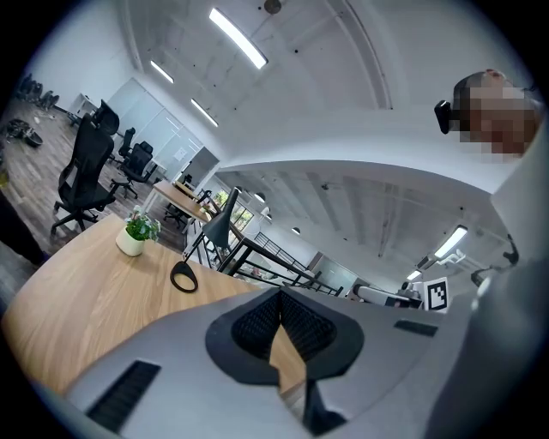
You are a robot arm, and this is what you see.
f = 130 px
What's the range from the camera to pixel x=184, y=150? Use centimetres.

Roughly 382.6 cm from the viewpoint.

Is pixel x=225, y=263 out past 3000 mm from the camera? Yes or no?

no

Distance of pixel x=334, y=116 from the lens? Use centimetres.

Its depth is about 177.3 cm.

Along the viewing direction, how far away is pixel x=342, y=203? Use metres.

That's 3.852 m.

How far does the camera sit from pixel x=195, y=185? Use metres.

I'd say 4.602 m.

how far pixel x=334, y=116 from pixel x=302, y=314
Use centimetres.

Straight line: 273.7 cm.

